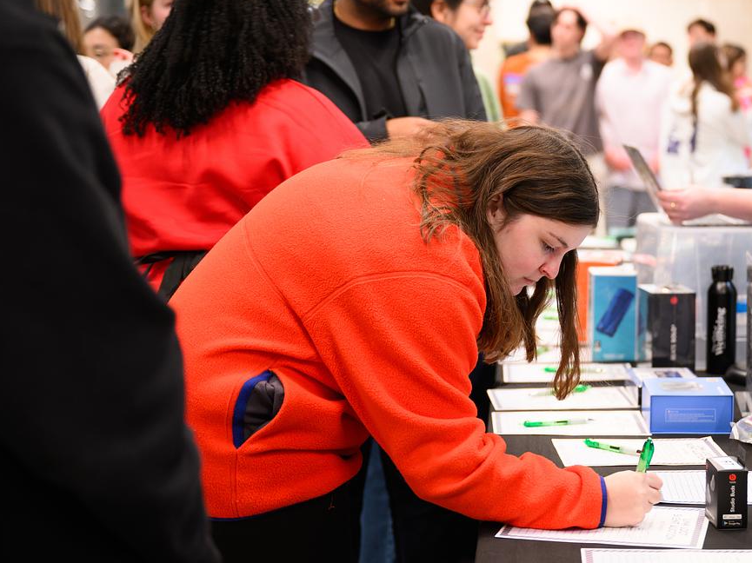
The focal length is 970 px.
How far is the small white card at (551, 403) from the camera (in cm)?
202.9
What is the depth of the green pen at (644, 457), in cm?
146.4
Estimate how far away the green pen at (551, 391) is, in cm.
208.8
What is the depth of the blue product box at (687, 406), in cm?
179.3
